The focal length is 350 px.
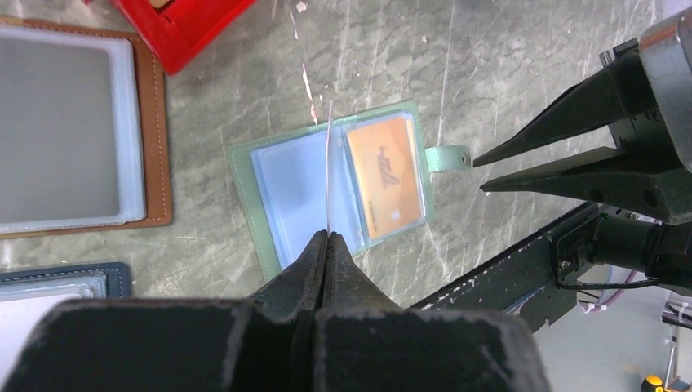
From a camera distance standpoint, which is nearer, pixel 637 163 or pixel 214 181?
pixel 637 163

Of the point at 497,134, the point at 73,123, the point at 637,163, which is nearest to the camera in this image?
the point at 637,163

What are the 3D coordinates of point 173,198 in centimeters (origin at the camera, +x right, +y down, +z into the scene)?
(-10.2, 0.0, 20.9)

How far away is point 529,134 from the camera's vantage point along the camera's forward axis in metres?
0.192

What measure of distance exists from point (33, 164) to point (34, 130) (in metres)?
0.016

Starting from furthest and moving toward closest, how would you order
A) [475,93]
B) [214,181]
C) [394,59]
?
1. [475,93]
2. [394,59]
3. [214,181]

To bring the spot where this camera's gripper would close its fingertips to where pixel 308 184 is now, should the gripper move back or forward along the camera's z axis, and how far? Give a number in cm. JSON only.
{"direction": "forward", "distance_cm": 9.3}

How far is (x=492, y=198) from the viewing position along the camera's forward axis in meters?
0.361

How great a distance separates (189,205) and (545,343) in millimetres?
454

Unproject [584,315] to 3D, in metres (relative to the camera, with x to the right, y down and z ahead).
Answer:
(0.336, 0.165, 0.489)

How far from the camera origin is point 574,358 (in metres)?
0.490

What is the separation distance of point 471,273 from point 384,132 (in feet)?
0.617

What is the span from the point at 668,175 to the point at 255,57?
0.217 m

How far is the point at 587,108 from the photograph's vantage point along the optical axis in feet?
0.503

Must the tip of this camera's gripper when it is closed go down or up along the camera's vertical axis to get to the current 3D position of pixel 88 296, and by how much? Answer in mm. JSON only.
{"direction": "down", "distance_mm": 35}

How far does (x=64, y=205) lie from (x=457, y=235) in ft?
0.987

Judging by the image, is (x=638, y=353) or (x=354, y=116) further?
(x=638, y=353)

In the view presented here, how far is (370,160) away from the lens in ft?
0.866

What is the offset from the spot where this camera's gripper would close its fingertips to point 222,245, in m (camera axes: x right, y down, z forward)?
(-0.073, 0.013, 0.078)

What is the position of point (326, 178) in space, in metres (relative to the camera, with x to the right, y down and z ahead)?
(-0.013, -0.014, 0.251)

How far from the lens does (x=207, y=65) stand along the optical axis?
211mm

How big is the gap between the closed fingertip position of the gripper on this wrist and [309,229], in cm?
10.1

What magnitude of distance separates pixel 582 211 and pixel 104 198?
51.7 centimetres

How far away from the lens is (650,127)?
0.494 ft

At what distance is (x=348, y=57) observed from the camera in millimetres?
258

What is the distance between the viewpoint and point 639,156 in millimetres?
156
